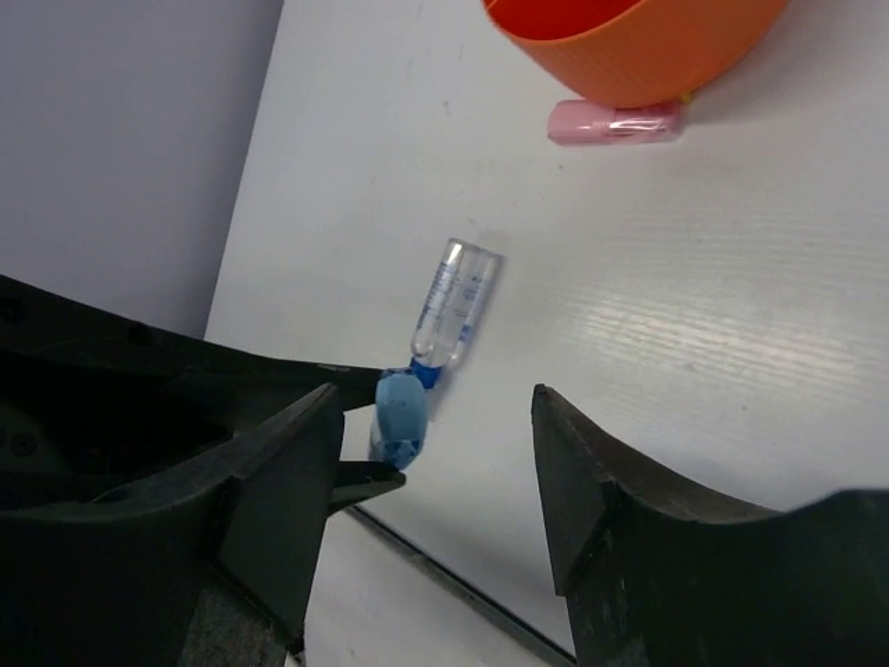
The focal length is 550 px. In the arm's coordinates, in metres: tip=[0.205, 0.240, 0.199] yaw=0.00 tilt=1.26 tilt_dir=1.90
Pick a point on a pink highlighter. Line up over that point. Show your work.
Pink highlighter: pixel (616, 121)
Where the gripper would land: (698, 431)
Error right in the image ~ -0.023 m
Error up in the image ~ 0.180 m
Image right, in the arm's axes = (cos(yaw), sin(yaw)) = (cos(0.00), sin(0.00)) = (1.000, 0.000)
Image up, in the arm's axes = (-sin(yaw), cos(yaw)) = (0.000, 1.000)
Move = error right * image right + error up * image up = -0.023 * (1.000, 0.000) + 0.180 * (0.000, 1.000) = (-0.023, 0.180) m
Target = tip + move = (0.205, 0.240) + (-0.023, 0.180) = (0.182, 0.420) m
Length of the move = sqrt((-0.023)**2 + 0.180**2) = 0.181 m
Lined up before moving (within 0.02 m)? 0.181 >= 0.02, so no
